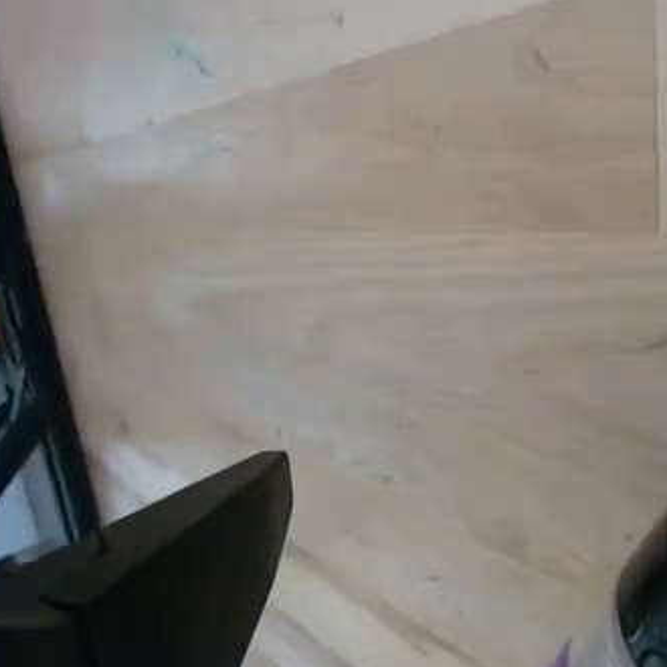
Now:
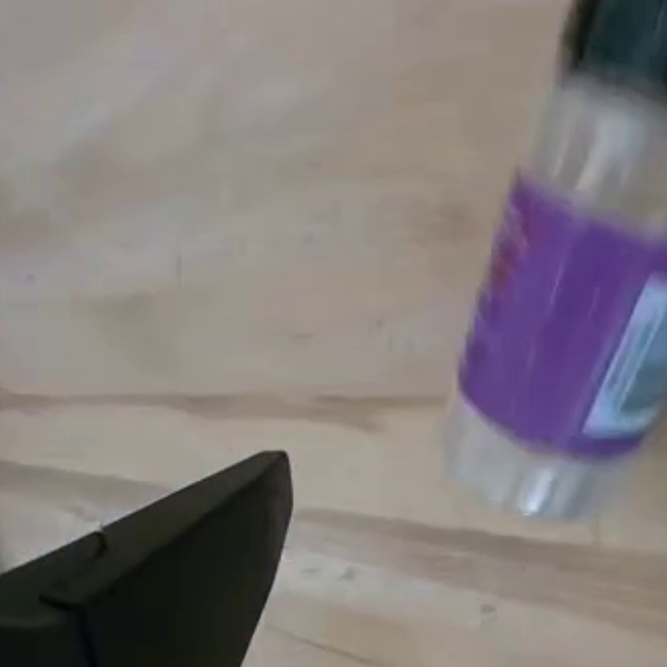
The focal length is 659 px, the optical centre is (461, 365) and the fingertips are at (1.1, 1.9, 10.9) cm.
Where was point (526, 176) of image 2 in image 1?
[571, 661]
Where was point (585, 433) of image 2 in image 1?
out of view
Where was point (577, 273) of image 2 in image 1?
out of view
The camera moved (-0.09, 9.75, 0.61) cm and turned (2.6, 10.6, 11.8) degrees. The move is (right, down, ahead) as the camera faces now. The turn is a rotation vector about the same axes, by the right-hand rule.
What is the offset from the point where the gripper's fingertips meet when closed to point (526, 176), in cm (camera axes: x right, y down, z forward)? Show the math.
In image 1: (571, 661)
Lens distortion: small
Without the rotation = (571, 661) rotated by (-2.6, -10.6, -11.8) degrees = (511, 674)
Shift in y = 674 - 176 = 498 px
Pixels from centre = 674 - 365 = 309 px
Depth = (focal length * move down - pixels from centre * move ahead) / shift = (659 * 9.75 - 309 * 0.61) / 498 = (6425.25 - 188.49) / 498 = 6236.76 / 498 = 12.5 cm
Right of the camera = (x - centre x) * depth / focal length = (526 - 461) * 12.5 / 659 = 1.2 cm
Down from the camera = (y - centre y) * depth / focal length = (176 - 365) * 12.5 / 659 = -3.6 cm
From the fingertips = (right, down, depth) - fingertips = (1.2, -3.6, 12.5) - (1.1, 1.9, 10.9) = (0.1, -5.5, 1.6) cm
If I closed now, would that point be between the fingertips? no
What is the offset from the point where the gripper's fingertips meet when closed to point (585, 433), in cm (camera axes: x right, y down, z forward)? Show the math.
In image 1: out of view, so can't triangulate
Depth by eye: about 13.3 cm
Right of the camera = (x - centre x) * depth / focal length = (585 - 461) * 13.3 / 659 = 2.5 cm
Down from the camera = (y - centre y) * depth / focal length = (433 - 365) * 13.3 / 659 = 1.4 cm
From the fingertips = (right, down, depth) - fingertips = (2.5, 1.4, 13.3) - (1.1, 1.9, 10.9) = (1.4, -0.5, 2.4) cm
If I closed now, would that point be between the fingertips? no
